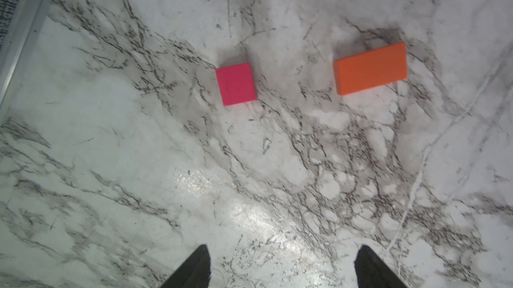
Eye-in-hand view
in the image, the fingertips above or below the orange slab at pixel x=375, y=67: Below
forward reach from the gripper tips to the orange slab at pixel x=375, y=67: 123 millimetres
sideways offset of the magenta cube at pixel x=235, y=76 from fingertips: Left: 38 millimetres
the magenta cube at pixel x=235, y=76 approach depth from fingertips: 117 millimetres
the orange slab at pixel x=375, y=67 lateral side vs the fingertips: Right
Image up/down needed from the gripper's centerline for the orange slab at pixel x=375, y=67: Up
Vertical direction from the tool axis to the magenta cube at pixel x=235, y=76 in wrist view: Up
